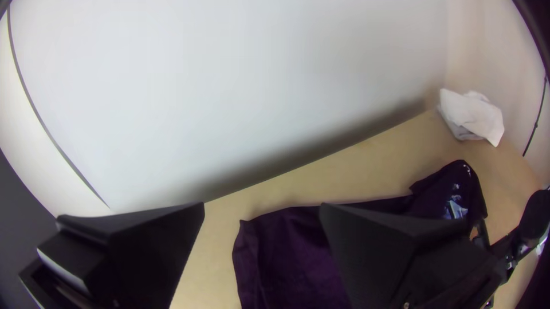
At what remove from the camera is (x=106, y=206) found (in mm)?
692

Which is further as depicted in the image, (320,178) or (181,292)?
(320,178)

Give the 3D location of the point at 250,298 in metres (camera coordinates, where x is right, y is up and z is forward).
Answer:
(-0.019, -0.241, 0.277)

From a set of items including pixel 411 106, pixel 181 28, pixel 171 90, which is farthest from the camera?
pixel 411 106

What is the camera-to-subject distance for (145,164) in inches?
24.18

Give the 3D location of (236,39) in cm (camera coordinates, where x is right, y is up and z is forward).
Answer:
(-6.5, 31.2, 44.6)

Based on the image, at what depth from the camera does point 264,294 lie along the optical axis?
0.889 ft

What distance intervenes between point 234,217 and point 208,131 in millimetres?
290

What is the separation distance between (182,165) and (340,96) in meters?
0.596

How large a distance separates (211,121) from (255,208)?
0.298 m

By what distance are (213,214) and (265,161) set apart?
0.321 m

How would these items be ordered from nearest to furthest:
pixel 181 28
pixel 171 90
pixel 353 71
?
pixel 181 28 < pixel 171 90 < pixel 353 71

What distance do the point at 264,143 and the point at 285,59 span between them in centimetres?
28.7

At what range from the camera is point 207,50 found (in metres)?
0.449

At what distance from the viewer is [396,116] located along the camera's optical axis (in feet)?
2.410

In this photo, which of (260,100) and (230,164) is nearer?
(260,100)

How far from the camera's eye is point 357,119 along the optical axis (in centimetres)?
69.4

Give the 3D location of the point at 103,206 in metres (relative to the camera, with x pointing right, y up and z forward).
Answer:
(-0.736, -0.224, 0.689)

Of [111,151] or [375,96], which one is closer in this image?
[111,151]

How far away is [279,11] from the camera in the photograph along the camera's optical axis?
0.417m

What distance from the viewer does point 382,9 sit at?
430mm

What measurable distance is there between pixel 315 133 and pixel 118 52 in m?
0.696

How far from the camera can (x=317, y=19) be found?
0.444m
